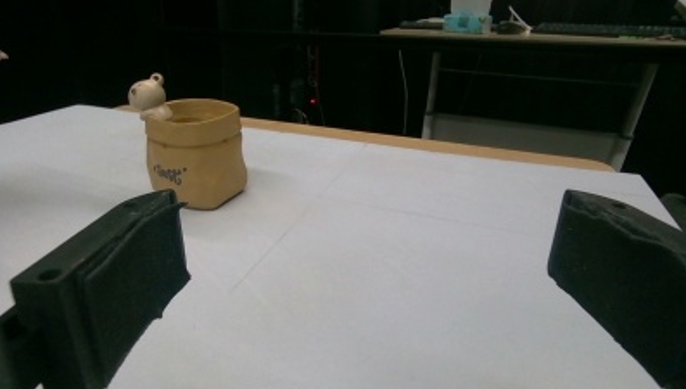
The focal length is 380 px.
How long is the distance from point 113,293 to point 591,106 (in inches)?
73.11

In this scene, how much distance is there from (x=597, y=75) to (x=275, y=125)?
1.491 m

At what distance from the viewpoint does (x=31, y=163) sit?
398mm

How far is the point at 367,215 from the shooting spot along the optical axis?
31.2 centimetres

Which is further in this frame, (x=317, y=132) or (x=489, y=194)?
(x=317, y=132)

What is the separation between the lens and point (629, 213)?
7.7 centimetres

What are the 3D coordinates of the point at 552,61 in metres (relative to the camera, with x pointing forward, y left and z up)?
(1.568, -0.869, 0.554)

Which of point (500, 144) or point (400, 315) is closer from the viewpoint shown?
point (400, 315)

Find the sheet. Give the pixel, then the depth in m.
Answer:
[358, 260], 0.259 m

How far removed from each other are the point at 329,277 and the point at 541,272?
0.141m

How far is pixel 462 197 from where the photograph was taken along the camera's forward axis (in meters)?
0.344

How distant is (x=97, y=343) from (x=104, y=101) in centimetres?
160.9

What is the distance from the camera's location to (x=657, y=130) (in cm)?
152.8

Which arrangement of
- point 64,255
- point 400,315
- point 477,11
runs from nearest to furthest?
point 64,255, point 400,315, point 477,11

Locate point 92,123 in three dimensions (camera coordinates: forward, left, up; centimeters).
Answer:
(52.1, 35.6, 10.1)

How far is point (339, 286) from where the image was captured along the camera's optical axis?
0.236 meters

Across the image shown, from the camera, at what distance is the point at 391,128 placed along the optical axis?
187.4 centimetres

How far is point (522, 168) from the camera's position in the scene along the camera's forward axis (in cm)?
40.5
